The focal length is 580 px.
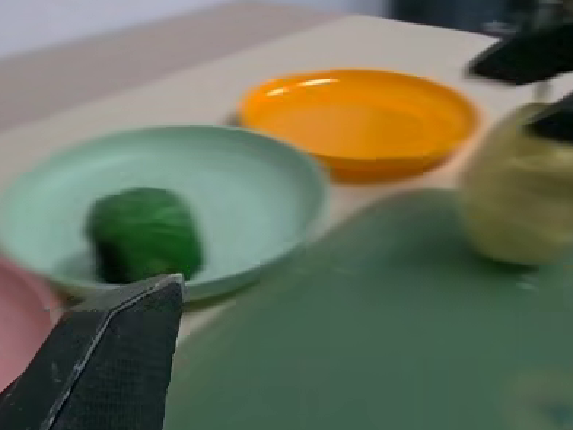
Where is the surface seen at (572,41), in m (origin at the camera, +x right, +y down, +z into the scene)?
(0.153, -0.093, 0.302)

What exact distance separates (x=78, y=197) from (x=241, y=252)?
0.120m

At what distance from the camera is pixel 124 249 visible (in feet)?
0.899

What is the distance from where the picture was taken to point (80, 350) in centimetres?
6.9

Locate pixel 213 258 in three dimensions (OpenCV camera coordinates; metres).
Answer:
(-0.039, 0.024, 0.321)

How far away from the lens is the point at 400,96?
1.764 feet

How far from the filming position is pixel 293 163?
395mm

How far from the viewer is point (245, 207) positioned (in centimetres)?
36.7

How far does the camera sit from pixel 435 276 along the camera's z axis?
30.2cm

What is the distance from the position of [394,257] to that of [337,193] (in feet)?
0.278

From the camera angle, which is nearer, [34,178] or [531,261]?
[531,261]

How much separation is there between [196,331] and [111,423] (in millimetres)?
202

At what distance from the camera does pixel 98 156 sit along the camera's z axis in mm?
404

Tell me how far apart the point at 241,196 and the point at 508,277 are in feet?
0.570

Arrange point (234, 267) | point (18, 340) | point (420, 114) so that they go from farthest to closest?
point (420, 114), point (234, 267), point (18, 340)

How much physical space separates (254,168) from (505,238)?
18.4cm

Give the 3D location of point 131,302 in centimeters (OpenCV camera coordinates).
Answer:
(-2.1, 1.2, 8.1)

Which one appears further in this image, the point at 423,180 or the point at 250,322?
the point at 423,180

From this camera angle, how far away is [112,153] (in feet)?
1.344

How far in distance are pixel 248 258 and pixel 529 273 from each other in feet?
0.503

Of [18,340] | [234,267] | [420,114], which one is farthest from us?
[420,114]

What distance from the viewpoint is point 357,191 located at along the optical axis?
39.1cm

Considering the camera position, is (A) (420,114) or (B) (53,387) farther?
(A) (420,114)
